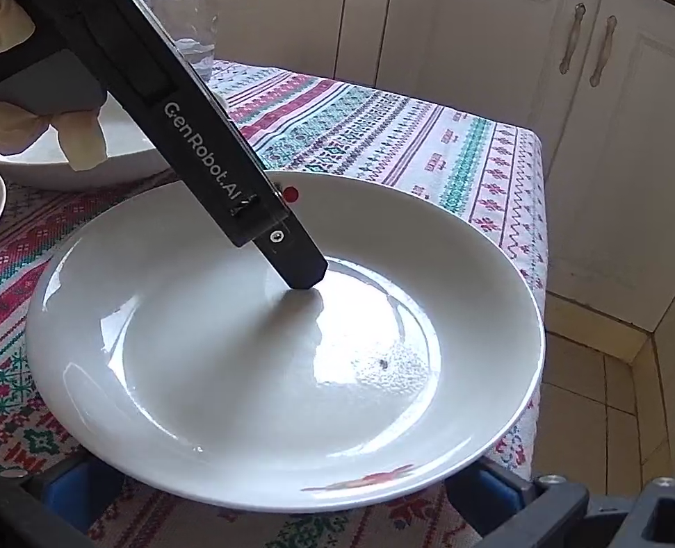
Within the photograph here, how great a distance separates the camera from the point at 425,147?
40.5cm

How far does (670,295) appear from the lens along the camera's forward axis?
98.3 centimetres

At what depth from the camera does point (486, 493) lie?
0.108 metres

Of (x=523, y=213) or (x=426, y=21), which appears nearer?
(x=523, y=213)

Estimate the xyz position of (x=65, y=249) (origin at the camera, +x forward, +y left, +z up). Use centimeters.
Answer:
(16.3, 9.4, 1.0)

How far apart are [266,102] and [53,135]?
189 mm

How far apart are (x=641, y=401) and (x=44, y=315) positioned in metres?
1.145

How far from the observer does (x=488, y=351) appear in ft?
0.533

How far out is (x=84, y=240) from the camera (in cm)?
17.0

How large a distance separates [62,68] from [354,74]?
36.45 inches

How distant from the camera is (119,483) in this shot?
0.114 metres

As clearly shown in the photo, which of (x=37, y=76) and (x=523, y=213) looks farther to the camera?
(x=523, y=213)

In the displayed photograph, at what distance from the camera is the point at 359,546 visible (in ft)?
0.450

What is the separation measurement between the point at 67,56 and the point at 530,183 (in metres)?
0.339

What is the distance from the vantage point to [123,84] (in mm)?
129

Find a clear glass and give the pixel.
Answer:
(186, 22)

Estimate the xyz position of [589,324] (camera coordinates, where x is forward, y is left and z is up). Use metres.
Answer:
(1.091, -0.584, -0.104)

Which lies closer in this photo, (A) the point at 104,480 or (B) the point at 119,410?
(A) the point at 104,480
